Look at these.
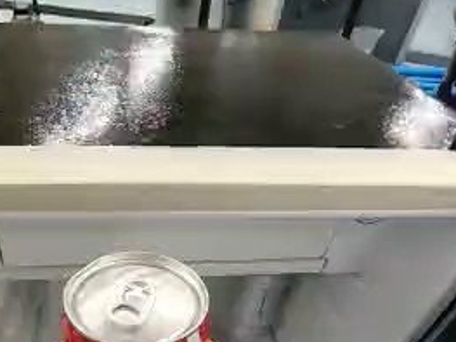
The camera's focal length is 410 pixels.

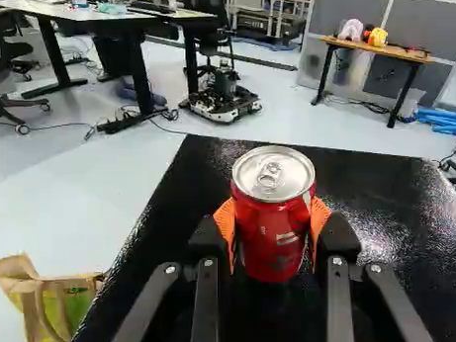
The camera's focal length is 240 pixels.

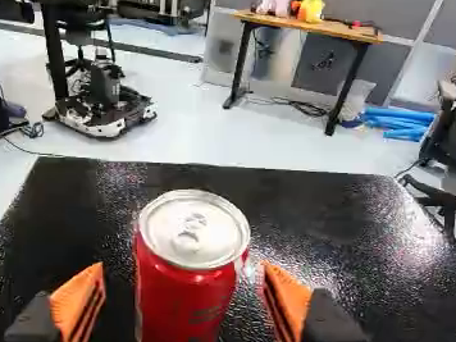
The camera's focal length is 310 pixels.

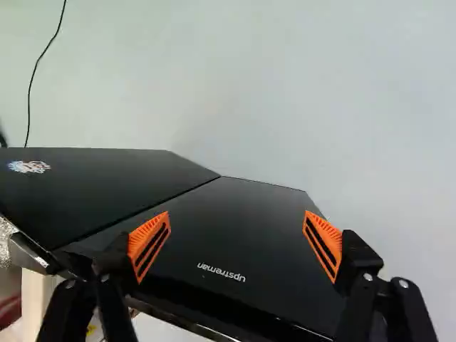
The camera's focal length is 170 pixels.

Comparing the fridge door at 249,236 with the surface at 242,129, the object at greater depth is the surface at 242,129.
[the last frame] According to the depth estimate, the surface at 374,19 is 72 cm from the camera.
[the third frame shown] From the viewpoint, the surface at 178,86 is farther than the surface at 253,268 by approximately 286 cm.
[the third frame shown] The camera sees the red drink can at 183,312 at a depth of 15 cm.
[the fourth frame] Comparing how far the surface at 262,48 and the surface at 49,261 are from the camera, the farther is the surface at 262,48.
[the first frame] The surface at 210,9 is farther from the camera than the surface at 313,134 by 290 cm.
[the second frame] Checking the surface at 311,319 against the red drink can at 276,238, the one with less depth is the red drink can at 276,238.
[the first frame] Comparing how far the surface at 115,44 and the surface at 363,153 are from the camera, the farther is the surface at 115,44.
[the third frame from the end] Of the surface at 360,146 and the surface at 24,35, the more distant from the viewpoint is the surface at 24,35.
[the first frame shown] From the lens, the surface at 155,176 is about 27 cm away.
